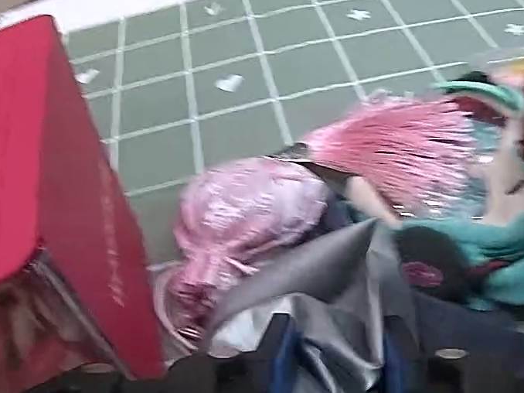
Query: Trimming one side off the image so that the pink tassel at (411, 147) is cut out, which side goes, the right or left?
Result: right
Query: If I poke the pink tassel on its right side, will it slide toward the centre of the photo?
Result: yes
